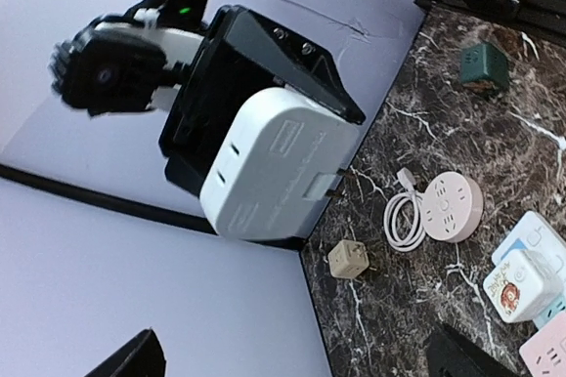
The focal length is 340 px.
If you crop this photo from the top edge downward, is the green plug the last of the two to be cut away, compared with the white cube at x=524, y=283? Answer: no
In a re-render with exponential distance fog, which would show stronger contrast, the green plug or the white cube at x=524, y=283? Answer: the white cube
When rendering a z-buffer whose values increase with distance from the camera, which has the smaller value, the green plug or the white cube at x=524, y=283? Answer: the white cube
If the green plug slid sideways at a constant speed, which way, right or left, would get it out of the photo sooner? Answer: right
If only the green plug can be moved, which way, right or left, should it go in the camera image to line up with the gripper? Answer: left
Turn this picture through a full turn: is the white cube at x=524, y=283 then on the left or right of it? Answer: right
